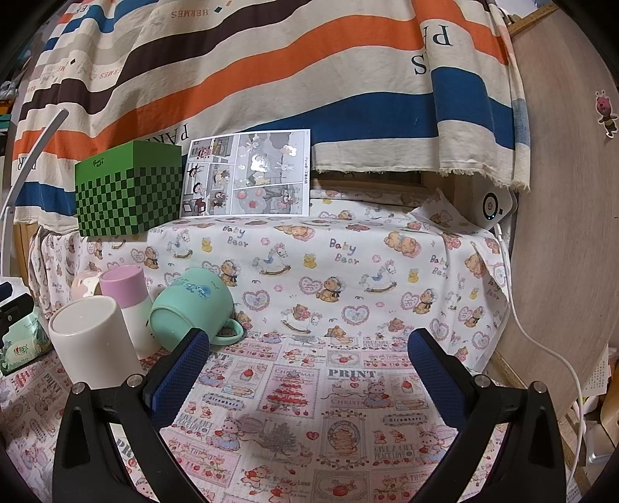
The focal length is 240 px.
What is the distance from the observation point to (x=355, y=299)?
0.299 meters

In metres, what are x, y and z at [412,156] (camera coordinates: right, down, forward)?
(0.134, -0.137, 0.270)

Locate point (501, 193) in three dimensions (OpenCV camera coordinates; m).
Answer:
(0.278, -0.097, 0.252)

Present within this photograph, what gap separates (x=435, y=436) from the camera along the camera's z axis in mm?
148

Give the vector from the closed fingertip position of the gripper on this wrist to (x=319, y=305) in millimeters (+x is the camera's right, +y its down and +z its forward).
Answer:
(11, 22, 178)

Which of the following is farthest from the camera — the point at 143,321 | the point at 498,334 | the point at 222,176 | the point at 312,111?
the point at 222,176

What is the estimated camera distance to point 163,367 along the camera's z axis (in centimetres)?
7.2

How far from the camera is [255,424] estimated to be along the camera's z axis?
173 millimetres

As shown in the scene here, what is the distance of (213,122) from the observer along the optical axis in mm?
365

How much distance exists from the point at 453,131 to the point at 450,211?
204 mm

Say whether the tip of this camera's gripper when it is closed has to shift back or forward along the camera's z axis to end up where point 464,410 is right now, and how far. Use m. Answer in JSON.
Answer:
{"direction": "back", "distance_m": 0.076}

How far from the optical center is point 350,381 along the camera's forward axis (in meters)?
0.233

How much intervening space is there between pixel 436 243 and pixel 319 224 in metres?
0.153

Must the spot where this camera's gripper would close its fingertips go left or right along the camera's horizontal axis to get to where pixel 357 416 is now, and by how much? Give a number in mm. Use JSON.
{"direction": "right", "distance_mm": 43}

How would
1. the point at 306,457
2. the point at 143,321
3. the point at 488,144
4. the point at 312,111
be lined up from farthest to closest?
the point at 312,111
the point at 143,321
the point at 488,144
the point at 306,457

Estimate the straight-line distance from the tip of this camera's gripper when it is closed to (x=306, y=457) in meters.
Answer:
0.121

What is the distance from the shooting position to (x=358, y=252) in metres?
0.275

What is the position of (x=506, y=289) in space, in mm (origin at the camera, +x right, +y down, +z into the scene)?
(270, 40, 243)

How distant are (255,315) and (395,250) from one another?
20.3cm

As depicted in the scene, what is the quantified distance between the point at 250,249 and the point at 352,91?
0.844 ft

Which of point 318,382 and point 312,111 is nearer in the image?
point 318,382

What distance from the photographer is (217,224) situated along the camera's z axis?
295 millimetres

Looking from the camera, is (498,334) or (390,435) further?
(498,334)

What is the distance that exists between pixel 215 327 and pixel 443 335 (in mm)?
298

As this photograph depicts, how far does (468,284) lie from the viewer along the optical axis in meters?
0.276

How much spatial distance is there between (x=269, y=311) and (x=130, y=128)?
1.420ft

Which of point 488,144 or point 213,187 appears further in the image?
point 213,187
